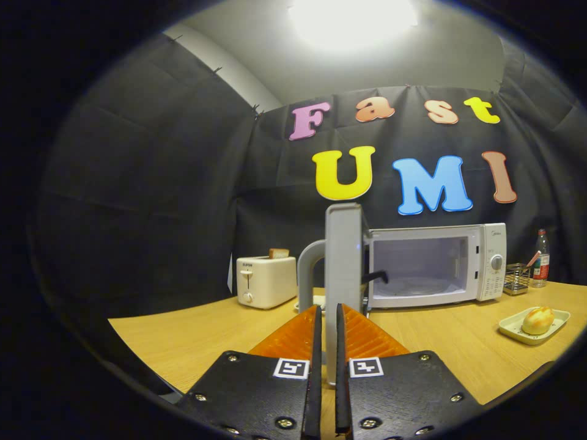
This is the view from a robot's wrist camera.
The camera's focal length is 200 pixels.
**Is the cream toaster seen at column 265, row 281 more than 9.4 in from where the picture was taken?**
yep

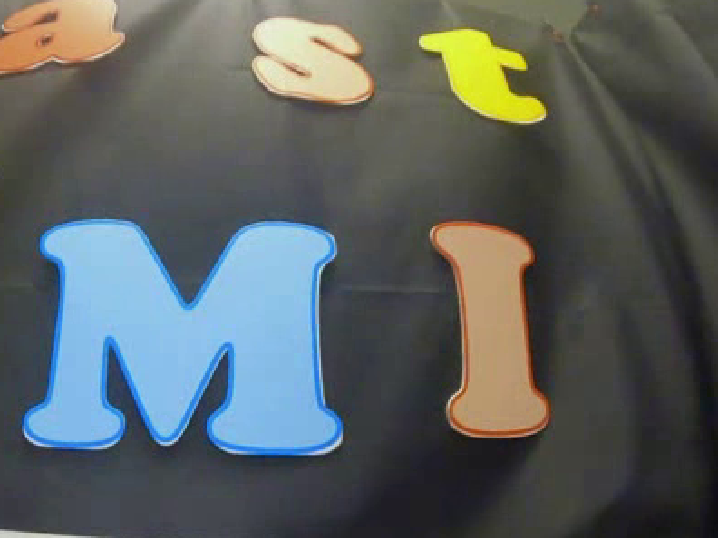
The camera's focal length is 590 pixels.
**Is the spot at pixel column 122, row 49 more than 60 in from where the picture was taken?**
nope

